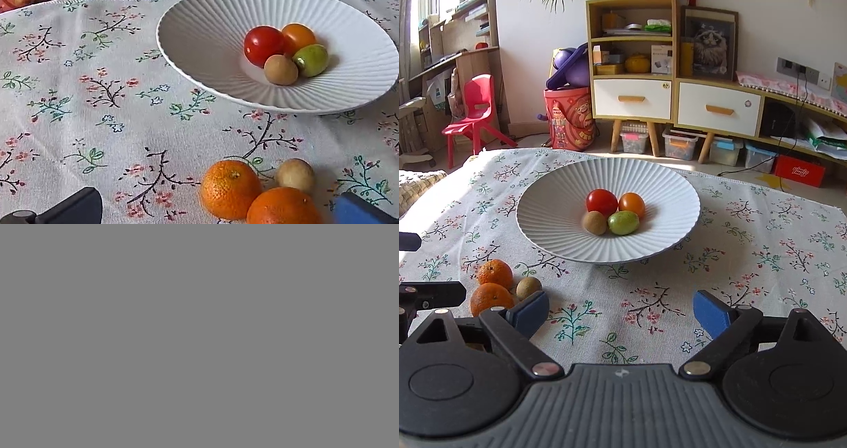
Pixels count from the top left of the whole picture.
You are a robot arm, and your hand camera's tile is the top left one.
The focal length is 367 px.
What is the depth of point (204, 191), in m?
0.208
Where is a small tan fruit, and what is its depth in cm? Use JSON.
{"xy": [295, 176], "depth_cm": 21.7}
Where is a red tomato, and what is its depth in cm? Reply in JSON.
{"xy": [263, 46], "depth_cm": 30.5}
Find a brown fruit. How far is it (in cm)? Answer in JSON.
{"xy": [280, 69], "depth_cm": 29.4}
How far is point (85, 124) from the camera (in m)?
0.264
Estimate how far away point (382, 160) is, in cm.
25.0
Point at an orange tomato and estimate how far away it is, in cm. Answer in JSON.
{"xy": [297, 39], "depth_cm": 32.0}
